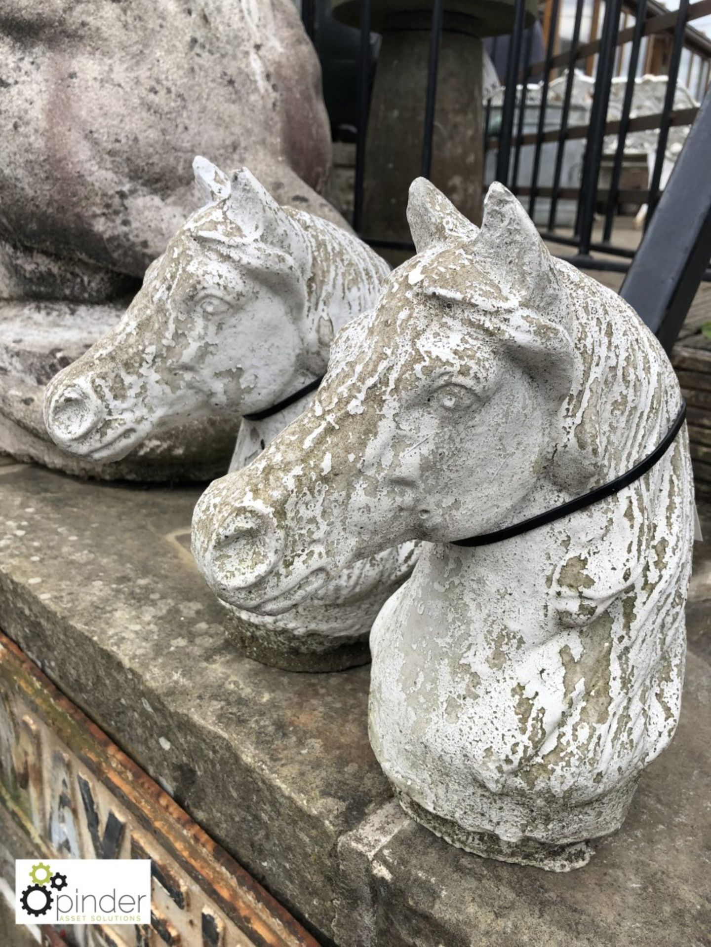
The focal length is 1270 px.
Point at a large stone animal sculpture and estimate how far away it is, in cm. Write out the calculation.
Pixel: (478, 458)
Edge pixels: (426, 184), (539, 865)
Apparent size = sqrt((539 - 426)**2 + (865 - 184)**2) = 690 px
True size ~ 43.0 cm
Distance from the camera = focal length * true size / apparent size = 1270 * 43.0 / 690 = 79.1 cm
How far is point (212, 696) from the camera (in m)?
1.05
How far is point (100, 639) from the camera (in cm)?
111.8
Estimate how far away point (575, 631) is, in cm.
81.6
